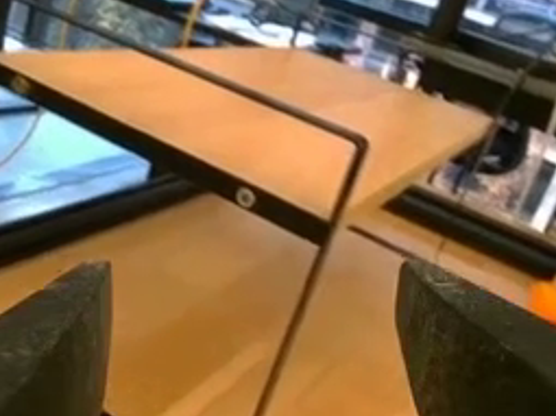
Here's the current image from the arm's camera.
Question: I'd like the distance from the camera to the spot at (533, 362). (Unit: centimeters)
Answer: 7.6cm

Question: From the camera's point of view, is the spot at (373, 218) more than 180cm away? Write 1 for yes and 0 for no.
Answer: 0

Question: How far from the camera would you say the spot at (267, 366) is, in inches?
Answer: 17.8in

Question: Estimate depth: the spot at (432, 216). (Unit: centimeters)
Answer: 80.9cm

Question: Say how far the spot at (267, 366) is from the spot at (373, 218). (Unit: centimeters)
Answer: 35.2cm

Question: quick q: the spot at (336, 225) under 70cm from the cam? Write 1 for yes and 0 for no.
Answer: 1

